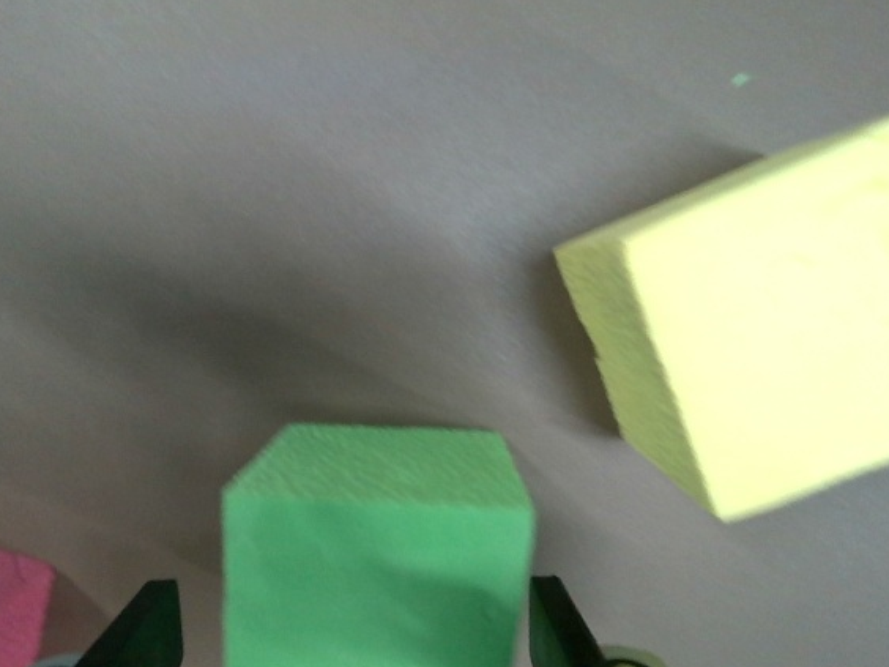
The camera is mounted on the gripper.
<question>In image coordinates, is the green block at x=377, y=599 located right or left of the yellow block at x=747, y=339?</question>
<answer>Left</answer>
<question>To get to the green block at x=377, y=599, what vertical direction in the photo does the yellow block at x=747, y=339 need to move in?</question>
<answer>Down</answer>
